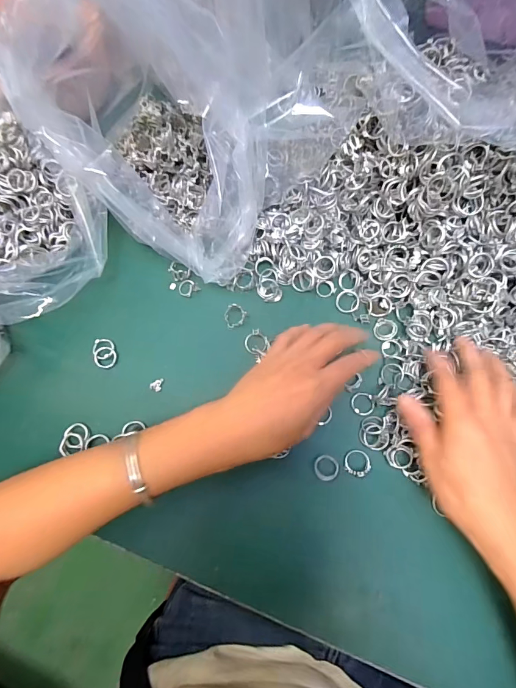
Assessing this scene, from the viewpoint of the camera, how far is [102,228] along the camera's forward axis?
1.195ft

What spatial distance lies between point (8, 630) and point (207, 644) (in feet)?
2.457

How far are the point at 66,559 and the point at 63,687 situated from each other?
275 millimetres

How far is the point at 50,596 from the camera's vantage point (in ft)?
2.947

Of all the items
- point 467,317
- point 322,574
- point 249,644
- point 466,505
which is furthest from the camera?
point 249,644

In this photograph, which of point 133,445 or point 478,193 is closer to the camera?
point 133,445

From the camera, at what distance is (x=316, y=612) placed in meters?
0.306

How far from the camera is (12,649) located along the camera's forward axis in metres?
0.844

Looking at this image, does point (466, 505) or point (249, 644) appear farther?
point (249, 644)

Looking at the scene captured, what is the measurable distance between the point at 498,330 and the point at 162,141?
356mm

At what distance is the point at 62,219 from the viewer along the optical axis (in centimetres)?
39.0

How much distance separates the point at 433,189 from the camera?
31.8cm

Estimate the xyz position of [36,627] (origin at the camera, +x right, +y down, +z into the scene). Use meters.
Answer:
(-0.508, 0.652, 0.872)

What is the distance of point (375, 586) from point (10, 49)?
453 mm

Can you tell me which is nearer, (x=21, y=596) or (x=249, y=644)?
(x=249, y=644)

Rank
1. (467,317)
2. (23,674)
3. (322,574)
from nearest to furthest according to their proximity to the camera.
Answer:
(322,574) → (467,317) → (23,674)

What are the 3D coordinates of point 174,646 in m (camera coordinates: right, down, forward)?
(-0.088, 0.316, 0.396)

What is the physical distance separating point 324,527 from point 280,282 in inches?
8.90

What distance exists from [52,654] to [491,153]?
48.83 inches

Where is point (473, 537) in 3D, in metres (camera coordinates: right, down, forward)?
(0.142, 0.127, 0.250)

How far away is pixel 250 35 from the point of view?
0.384m

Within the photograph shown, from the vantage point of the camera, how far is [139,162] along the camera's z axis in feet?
1.227

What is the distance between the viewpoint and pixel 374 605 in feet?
0.990
